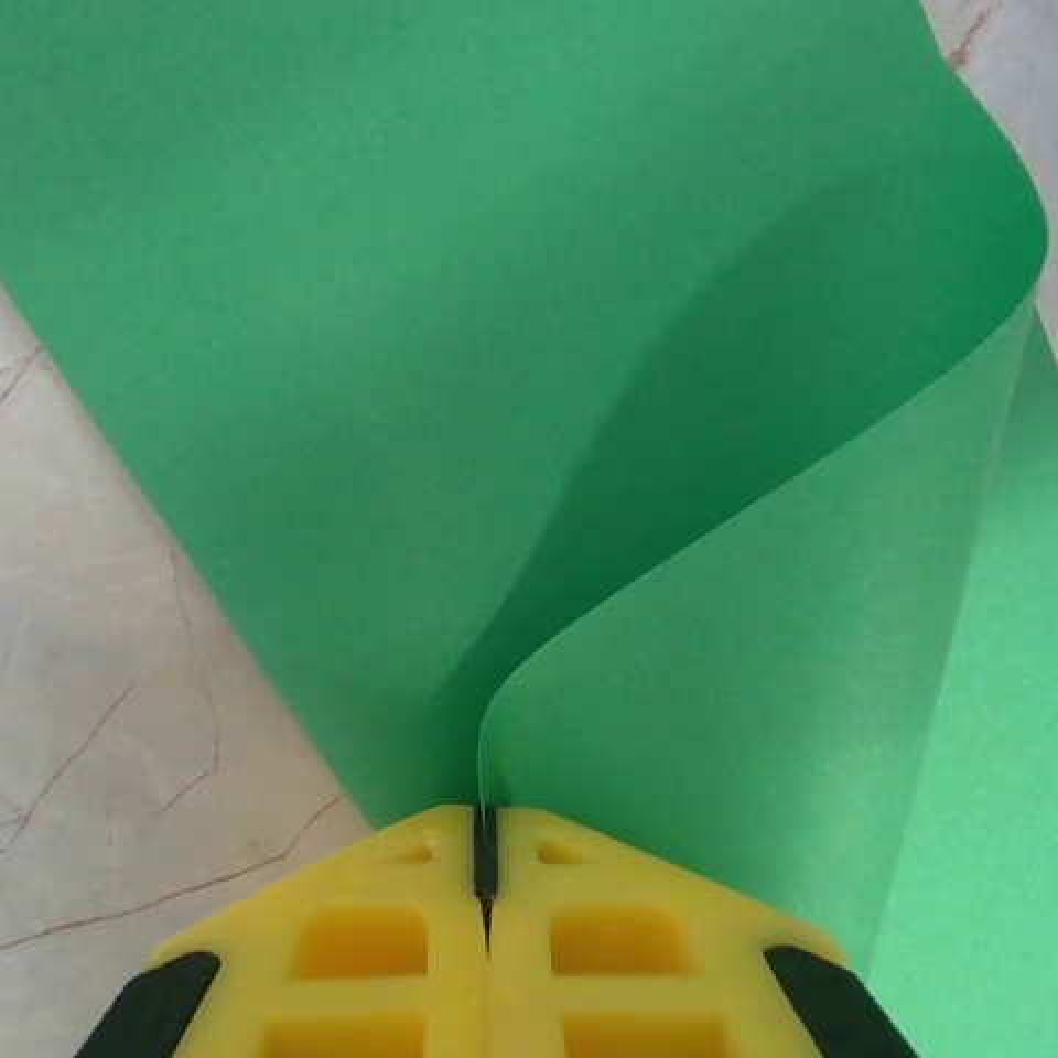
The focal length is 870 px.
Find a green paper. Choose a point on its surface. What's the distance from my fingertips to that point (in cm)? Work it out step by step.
Where the fingertips would meet: pixel (488, 859), depth ~ 9.3 cm
Green paper: pixel (549, 358), depth ~ 8.8 cm
Forward = object depth - fingertip depth = 8.8 - 9.3 = -0.5 cm
Right of the fingertips ~ 0.6 cm
Down from the fingertips ~ -5.3 cm
Straight-line distance = sqrt(forward**2 + right**2 + down**2) = sqrt((-0.5)**2 + 0.6**2 + (-5.3)**2) = 5.4 cm
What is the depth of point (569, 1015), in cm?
5.7
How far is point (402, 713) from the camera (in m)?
0.091
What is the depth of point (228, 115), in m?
0.079
